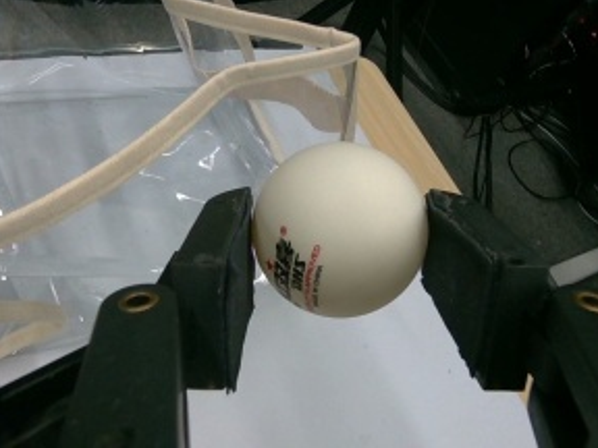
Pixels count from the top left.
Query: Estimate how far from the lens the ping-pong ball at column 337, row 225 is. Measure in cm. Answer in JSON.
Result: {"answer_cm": 8.4}
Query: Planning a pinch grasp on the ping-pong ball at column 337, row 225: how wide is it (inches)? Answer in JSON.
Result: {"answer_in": 1.4}
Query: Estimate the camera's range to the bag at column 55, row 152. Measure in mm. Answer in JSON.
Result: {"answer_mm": 349}
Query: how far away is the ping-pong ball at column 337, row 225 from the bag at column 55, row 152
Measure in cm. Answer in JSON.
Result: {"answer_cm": 33.4}
